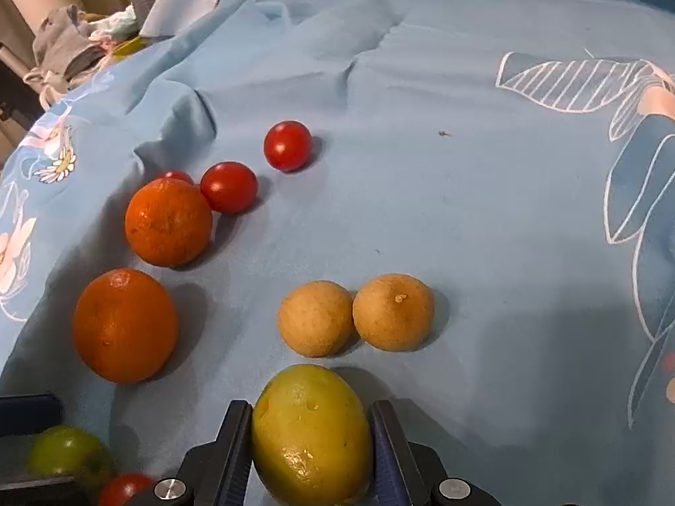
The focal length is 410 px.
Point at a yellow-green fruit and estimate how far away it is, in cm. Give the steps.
Position in the image: (311, 428)
Edge pixels: (252, 445), (370, 433)
Size in pixels = √((370 − 252)² + (445 − 433)²) = 119 px
Real size ≈ 3.1 cm
Depth = focal length × real size ÷ size in pixels = 410 × 3.1 ÷ 119 = 10.7 cm
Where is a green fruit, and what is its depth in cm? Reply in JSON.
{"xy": [73, 452], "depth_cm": 12.0}
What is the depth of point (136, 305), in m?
0.14
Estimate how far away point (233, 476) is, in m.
0.09
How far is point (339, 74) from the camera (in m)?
0.20
